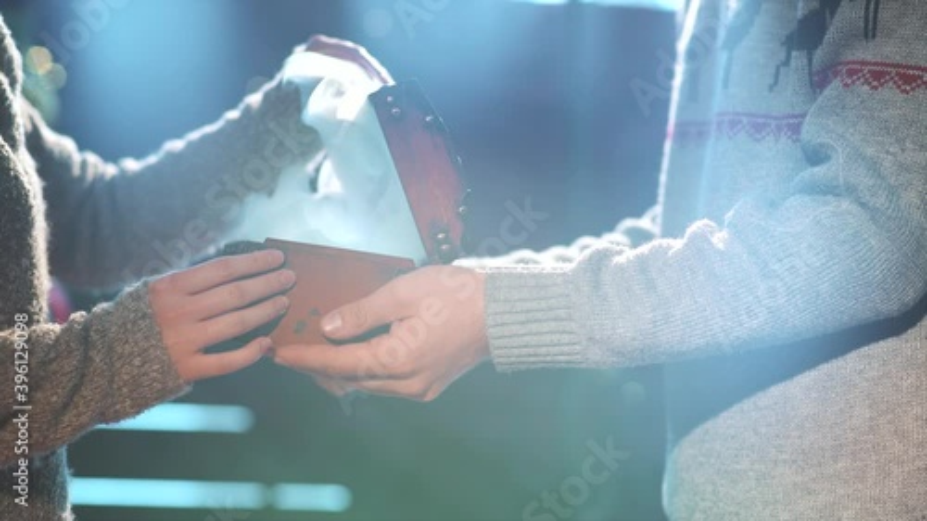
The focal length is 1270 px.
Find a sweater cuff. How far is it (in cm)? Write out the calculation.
Position in the image: (136, 356)
Edge pixels: (126, 290), (145, 408)
Apparent span = √((145 - 126)² + (408 - 290)²) = 120 px
Physical span ≈ 9.5 cm
Distance from the camera = focal length · physical span / apparent span = 1270 · 9.5 / 120 = 100.5 cm
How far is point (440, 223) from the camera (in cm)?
111.1
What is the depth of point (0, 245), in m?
1.049
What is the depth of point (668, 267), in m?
1.043
